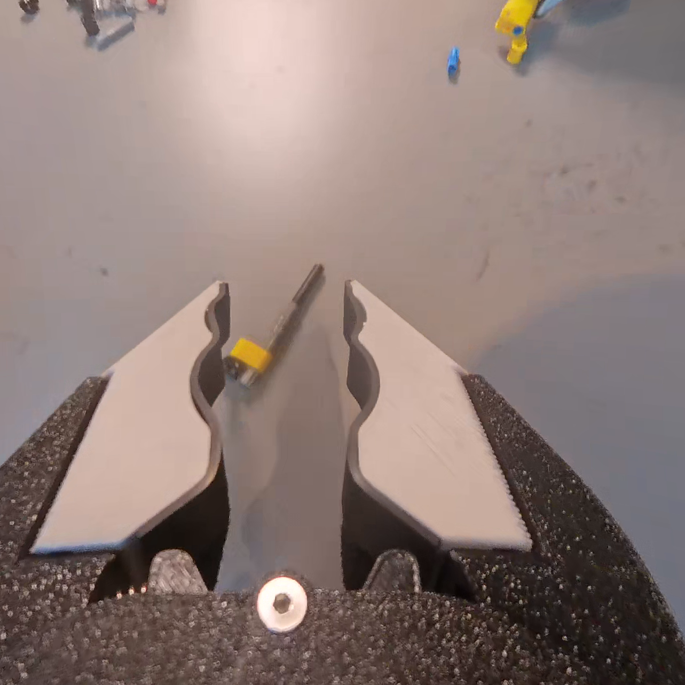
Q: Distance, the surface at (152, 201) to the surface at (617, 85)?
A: 0.24 meters
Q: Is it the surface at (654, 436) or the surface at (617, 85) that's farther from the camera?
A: the surface at (617, 85)
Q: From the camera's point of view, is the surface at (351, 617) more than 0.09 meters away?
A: nope
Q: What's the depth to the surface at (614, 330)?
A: 0.19 meters
